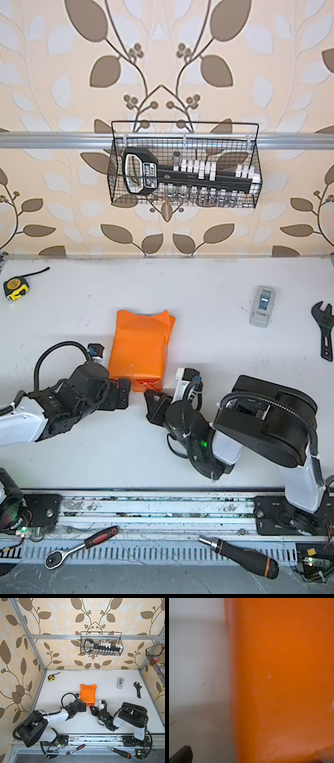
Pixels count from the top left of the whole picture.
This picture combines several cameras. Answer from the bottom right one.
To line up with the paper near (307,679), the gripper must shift right.
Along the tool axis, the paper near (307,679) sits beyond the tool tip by 1.1cm.
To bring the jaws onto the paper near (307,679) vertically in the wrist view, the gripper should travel 6.1cm up.
